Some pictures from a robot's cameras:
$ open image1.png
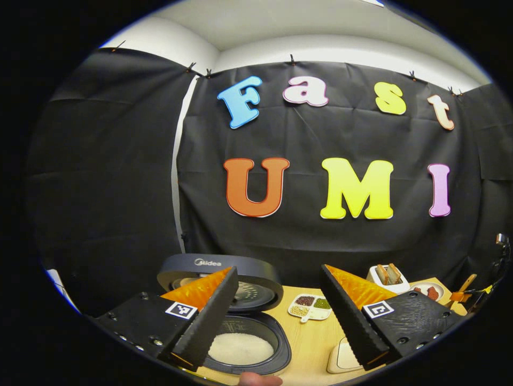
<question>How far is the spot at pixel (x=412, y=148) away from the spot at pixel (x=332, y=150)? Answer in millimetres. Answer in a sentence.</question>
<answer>The direct distance between the spot at pixel (x=412, y=148) and the spot at pixel (x=332, y=150) works out to 418 millimetres.</answer>
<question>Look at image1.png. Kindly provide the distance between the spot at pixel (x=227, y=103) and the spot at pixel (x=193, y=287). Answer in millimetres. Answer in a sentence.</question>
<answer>The actual distance between the spot at pixel (x=227, y=103) and the spot at pixel (x=193, y=287) is close to 977 millimetres.</answer>
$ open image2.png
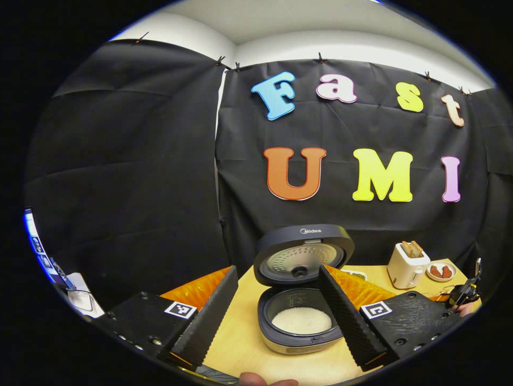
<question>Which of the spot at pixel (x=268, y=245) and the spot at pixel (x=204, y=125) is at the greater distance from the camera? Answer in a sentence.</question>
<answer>In terms of distance to the camera, between the spot at pixel (x=268, y=245) and the spot at pixel (x=204, y=125) the larger belongs to the spot at pixel (x=204, y=125).</answer>
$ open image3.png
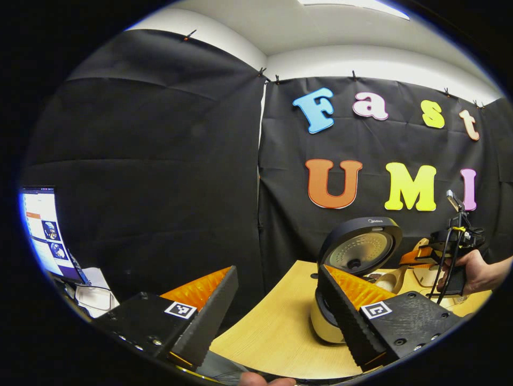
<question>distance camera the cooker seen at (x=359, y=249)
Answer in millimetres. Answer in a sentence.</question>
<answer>The cooker seen at (x=359, y=249) appears at a camera distance of 354 millimetres.</answer>
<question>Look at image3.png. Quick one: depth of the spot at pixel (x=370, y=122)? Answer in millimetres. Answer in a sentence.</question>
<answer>The distance between the lens and the spot at pixel (x=370, y=122) is 755 millimetres.</answer>
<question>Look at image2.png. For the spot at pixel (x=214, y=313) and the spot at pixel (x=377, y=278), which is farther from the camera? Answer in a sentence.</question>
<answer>Looking at the spot at pixel (x=214, y=313) and the spot at pixel (x=377, y=278), the one further back is the spot at pixel (x=377, y=278).</answer>
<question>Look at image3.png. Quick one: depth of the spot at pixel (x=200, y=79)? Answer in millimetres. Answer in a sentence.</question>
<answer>The spot at pixel (x=200, y=79) sits 630 millimetres from the camera.</answer>
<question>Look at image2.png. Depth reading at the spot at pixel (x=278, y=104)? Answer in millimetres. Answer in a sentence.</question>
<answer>The distance from the camera to the spot at pixel (x=278, y=104) comes out to 836 millimetres.</answer>
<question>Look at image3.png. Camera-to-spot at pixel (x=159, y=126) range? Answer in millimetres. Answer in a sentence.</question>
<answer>The spot at pixel (x=159, y=126) is at a depth of 562 millimetres.</answer>
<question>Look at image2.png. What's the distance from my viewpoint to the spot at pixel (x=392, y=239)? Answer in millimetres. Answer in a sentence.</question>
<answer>In camera coordinates, the spot at pixel (x=392, y=239) has a depth of 640 millimetres.</answer>
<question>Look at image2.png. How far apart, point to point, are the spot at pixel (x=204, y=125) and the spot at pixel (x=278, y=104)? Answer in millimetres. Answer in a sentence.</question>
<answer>The spot at pixel (x=278, y=104) lies at a distance from the spot at pixel (x=204, y=125) of about 427 millimetres.</answer>
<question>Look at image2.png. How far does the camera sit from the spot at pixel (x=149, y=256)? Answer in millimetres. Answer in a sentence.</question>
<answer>The distance between the lens and the spot at pixel (x=149, y=256) is 636 millimetres.</answer>
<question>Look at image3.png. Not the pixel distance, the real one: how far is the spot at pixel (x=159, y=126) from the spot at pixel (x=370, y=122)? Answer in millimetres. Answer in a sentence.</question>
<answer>A straight line from the spot at pixel (x=159, y=126) to the spot at pixel (x=370, y=122) would be 1092 millimetres long.</answer>
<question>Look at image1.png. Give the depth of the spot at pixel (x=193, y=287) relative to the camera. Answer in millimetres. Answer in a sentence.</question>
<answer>As far as I can tell, the spot at pixel (x=193, y=287) is 101 millimetres from the camera.</answer>
